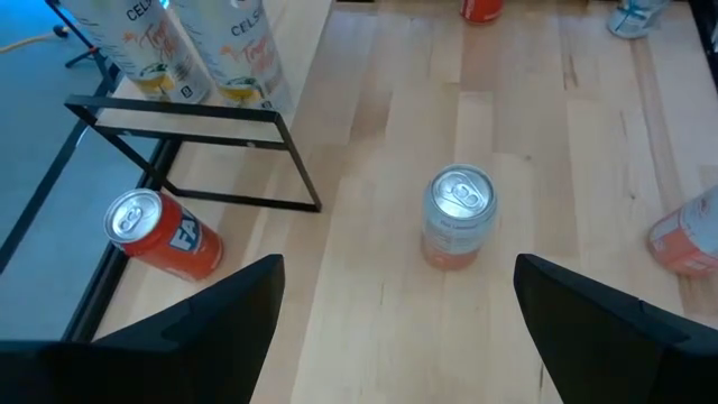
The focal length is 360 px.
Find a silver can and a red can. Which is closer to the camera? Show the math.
Silver can: at (226, 24), depth ≈ 23.5 cm
Red can: at (684, 233), depth ≈ 34.0 cm
Compare the depths: 23.5 < 34.0
Answer: silver can
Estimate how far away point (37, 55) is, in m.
2.019
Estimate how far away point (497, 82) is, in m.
0.511
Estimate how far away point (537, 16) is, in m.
0.559
